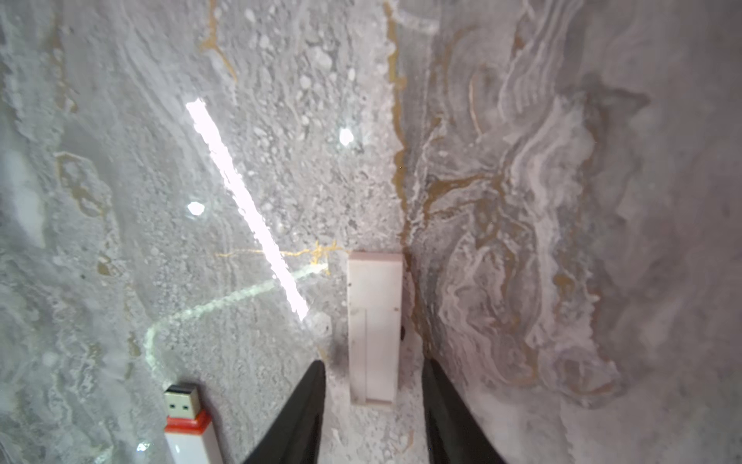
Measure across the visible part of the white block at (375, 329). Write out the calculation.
Physical size ≈ 1.8 cm
Edges: (348, 328), (400, 330)
Size in the image = √((400 − 348)² + (330 − 328)²) = 52 px
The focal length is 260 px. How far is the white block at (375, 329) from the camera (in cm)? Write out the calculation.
Distance = focal length × physical size ÷ size in the image = 260 × 1.8 ÷ 52 = 9.0 cm
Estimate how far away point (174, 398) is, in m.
0.106
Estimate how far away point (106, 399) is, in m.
0.118
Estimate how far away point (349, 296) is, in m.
0.085
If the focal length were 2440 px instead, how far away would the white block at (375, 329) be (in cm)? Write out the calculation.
Distance = focal length × physical size ÷ size in the image = 2440 × 1.8 ÷ 52 = 84.5 cm
